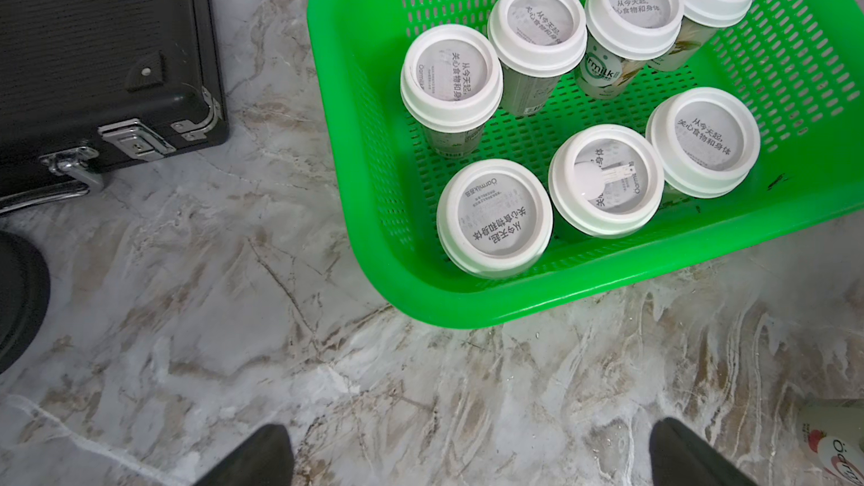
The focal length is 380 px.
For the fingertips to be even with the black case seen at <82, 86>, the arm must advance 8.2 inches.
To line up on the black case, the camera view shows the gripper should go up.
Straight-line range from the fingertips to the yogurt cup seen at <451, 70>: 8.4 inches.
To center the green basket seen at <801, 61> on the tool axis, the gripper moves 10.0 inches right and 2.5 inches up.
